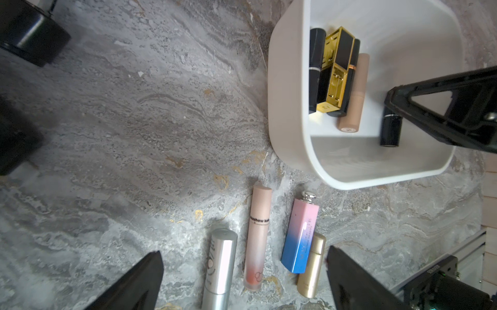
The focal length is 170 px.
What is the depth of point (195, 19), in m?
0.142
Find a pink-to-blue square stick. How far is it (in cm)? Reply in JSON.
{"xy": [300, 235], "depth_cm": 18.0}
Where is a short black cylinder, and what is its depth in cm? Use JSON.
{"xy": [390, 131], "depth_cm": 23.6}
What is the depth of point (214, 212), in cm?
15.9
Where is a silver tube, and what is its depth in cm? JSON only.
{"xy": [220, 266], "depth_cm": 14.2}
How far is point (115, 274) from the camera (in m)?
0.130
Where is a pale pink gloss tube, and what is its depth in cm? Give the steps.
Location: (256, 239)
Edge pixels: (251, 290), (263, 186)
Size in pixels = √((263 − 251)² + (290 − 186)²) = 105 px
True size ≈ 9.3 cm
Distance from the camera = focal length × true size / size in pixels = 170 × 9.3 / 105 = 15.1 cm
